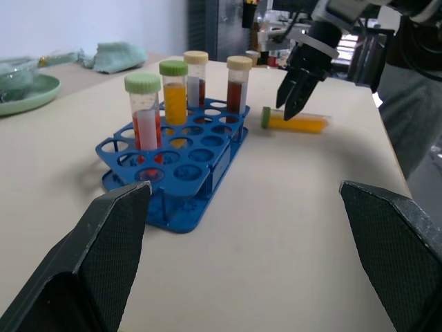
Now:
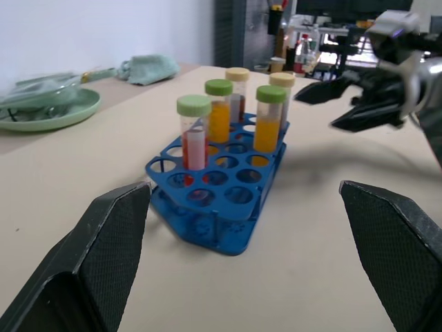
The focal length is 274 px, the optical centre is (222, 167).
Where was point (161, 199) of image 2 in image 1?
[115, 181]
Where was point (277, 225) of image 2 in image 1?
[231, 204]
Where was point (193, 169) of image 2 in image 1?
[144, 149]
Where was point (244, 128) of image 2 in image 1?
[204, 112]
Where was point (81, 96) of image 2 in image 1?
[38, 81]
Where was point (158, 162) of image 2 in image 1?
[111, 144]
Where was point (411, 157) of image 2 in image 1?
[367, 141]
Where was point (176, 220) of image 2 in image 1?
hidden
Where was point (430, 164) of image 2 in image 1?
[384, 147]
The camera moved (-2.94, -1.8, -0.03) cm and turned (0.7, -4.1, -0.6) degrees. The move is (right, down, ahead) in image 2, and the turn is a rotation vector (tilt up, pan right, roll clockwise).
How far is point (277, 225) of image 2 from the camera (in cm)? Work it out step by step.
In image 1: (231, 204)
Lens distortion: small
Corrected for the turn = (231, 204) rotated by (-0.7, 4.1, 0.6) degrees = (250, 208)
Parallax in x = 250 - 277 = -27 px
Pixels from centre = 250 - 222 = 28 px
Depth = (focal length * move right - pixels from centre * move ahead) / parallax = (274 * (-2.94) - 28 * (-0.03)) / (-27) = (-805.56 - (-0.84)) / (-27) = -804.72 / (-27) = 29.8 cm
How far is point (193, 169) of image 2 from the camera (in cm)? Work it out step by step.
In image 1: (144, 149)
Lens distortion: small
Corrected for the turn = (144, 149) rotated by (-0.7, 4.1, 0.6) degrees = (165, 152)
Parallax in x = 165 - 193 = -28 px
Pixels from centre = 165 - 222 = -57 px
Depth = (focal length * move right - pixels from centre * move ahead) / parallax = (274 * (-2.94) - (-57) * (-0.03)) / (-28) = (-805.56 - 1.71) / (-28) = -807.27 / (-28) = 28.8 cm
